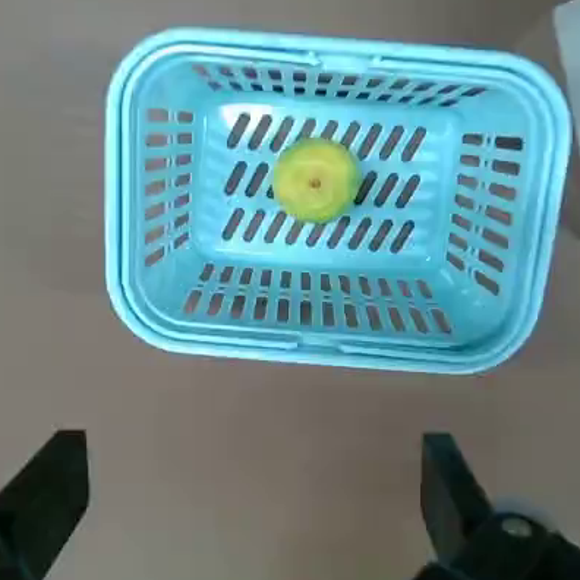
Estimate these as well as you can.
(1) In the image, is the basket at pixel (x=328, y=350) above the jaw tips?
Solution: Yes.
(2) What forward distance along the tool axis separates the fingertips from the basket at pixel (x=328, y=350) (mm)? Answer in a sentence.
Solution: It's 272 millimeters.
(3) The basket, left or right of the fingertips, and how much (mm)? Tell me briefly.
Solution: 35 millimeters to the right.
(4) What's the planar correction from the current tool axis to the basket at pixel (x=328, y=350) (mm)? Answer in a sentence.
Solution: It's 35 millimeters to the right and 55 millimeters down.
